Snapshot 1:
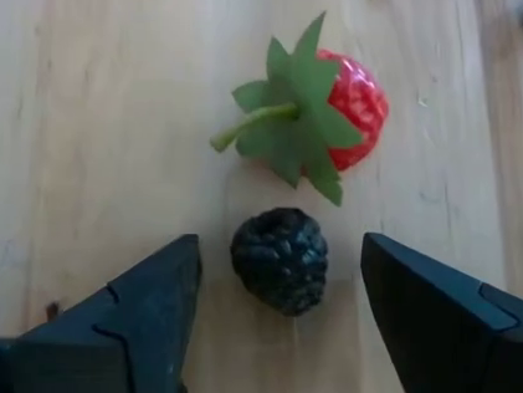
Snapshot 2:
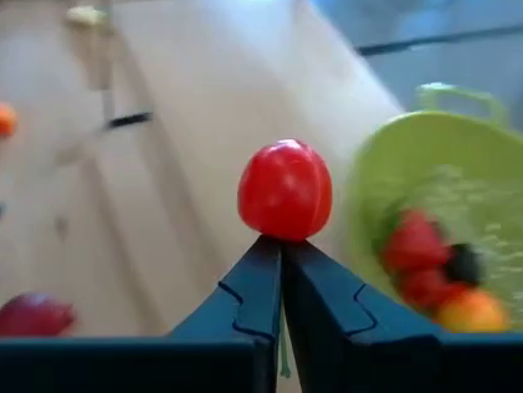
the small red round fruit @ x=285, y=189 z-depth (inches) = 4
